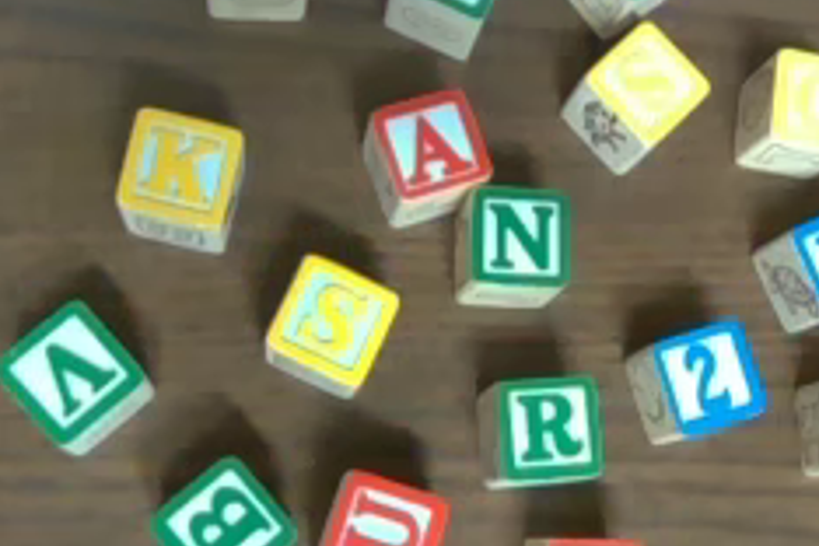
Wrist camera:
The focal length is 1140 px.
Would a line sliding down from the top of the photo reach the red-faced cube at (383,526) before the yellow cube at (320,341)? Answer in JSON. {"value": "no"}
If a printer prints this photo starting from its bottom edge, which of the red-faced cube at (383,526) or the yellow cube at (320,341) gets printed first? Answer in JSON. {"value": "the red-faced cube"}
